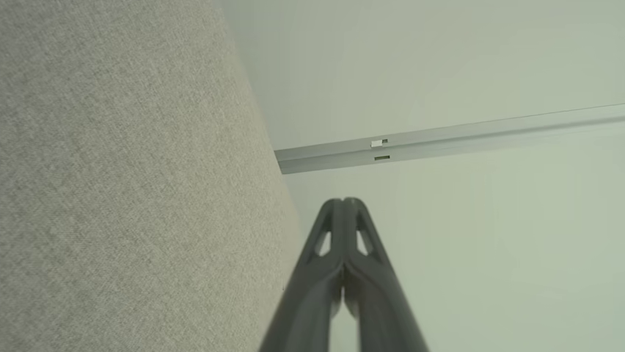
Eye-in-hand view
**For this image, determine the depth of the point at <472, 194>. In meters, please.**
Estimated at 0.829 meters.

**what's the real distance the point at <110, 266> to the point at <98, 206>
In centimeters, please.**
The distance is about 3.1 centimeters.

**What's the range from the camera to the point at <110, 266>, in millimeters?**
183 millimeters, roughly.

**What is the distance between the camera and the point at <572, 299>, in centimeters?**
99.6 centimeters or so.

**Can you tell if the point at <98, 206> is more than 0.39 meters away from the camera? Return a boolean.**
False

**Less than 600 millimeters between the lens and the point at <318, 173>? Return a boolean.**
False

